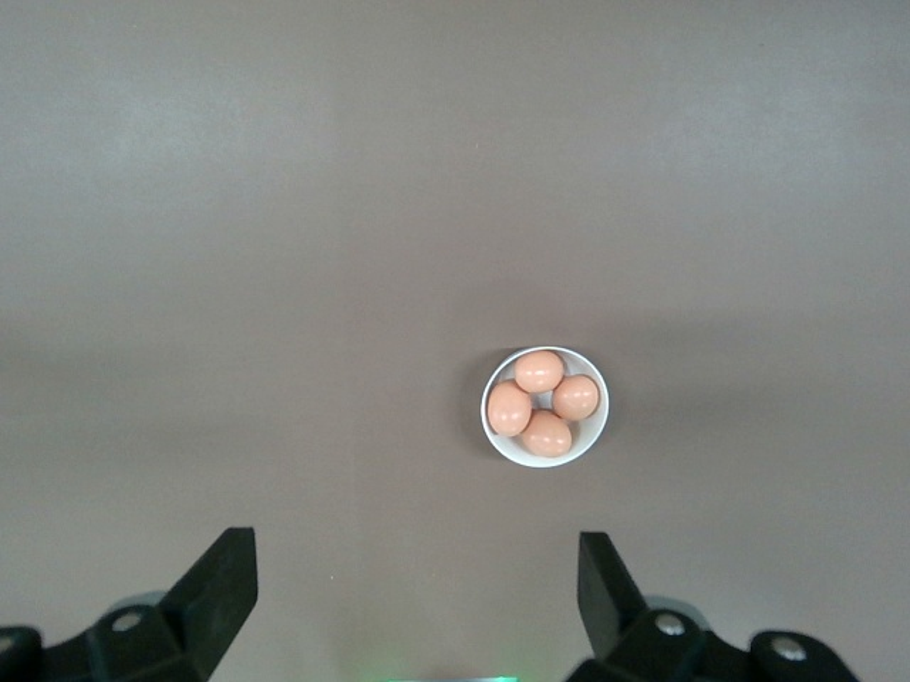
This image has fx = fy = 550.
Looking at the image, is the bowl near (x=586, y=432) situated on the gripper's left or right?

Right, judging by the image.

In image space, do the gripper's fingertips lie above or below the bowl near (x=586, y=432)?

The gripper's fingertips appear below the bowl near (x=586, y=432) in the image.

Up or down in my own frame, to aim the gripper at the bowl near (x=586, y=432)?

In the tool frame, the vertical direction toward the bowl near (x=586, y=432) is down.

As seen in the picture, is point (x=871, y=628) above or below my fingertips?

Point (x=871, y=628) appears below the fingertips in the picture.

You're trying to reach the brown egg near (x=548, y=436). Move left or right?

The answer is right.

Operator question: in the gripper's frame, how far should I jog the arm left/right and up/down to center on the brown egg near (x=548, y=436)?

Shift 3.8 inches to the right and 2.6 inches down.

